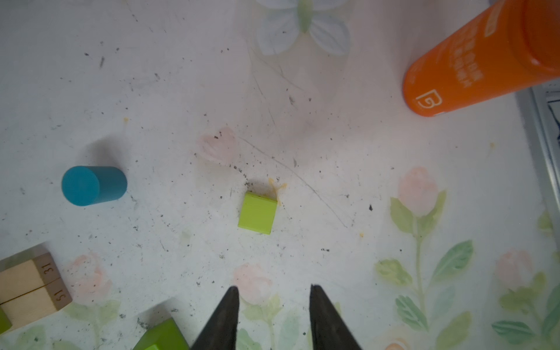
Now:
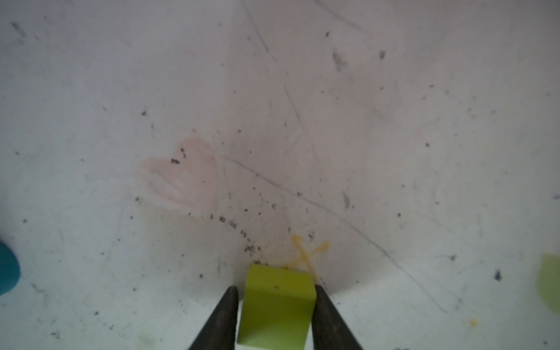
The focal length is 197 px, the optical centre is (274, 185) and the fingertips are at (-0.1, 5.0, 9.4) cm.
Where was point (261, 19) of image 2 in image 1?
[259, 81]
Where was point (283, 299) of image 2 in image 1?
[262, 201]
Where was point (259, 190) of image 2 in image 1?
[254, 154]
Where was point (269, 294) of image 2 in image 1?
[255, 198]
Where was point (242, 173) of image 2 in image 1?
[246, 145]
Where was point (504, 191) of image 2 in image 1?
[368, 163]
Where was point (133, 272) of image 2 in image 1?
[186, 192]
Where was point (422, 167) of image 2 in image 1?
[329, 149]
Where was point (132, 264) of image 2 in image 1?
[186, 188]
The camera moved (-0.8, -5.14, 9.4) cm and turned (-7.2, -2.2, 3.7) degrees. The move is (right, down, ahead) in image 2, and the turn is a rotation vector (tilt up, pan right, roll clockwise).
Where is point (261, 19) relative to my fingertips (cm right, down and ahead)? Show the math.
Same point in image 1: (259, 81)
Lens distortion: small, but non-square pixels can throw off triangulation
Depth: about 7.5 cm
Right of the camera: about -0.5 cm
Down from the camera: about -5.9 cm
Offset = (right, down, depth) - fingertips = (-0.5, -5.9, 7.5) - (-0.1, 5.0, 9.4) = (-0.4, -10.9, -1.9) cm
Is that point where the fingertips would close? no
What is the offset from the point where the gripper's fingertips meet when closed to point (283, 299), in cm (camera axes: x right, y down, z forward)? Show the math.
Same point in image 1: (262, 201)
Lens distortion: small
With the camera's turn undone = (262, 201) rotated by (7.2, 2.2, -3.7) degrees = (270, 177)
Shift in y = 177 - 299 = -122 px
Pixels from centre = 177 - 185 = -8 px
Depth = (focal length * move down - pixels from centre * move ahead) / shift = (197 * (-5.14) - (-8) * 9.4) / (-122) = (-1012.58 - (-75.2)) / (-122) = -937.38 / (-122) = 7.7 cm
Right of the camera: about 0.4 cm
Down from the camera: about 4.1 cm
Offset = (right, down, depth) - fingertips = (0.4, 4.1, 7.7) - (-0.1, 5.0, 9.4) = (0.5, -0.9, -1.7) cm
Is that point where the fingertips would close? maybe
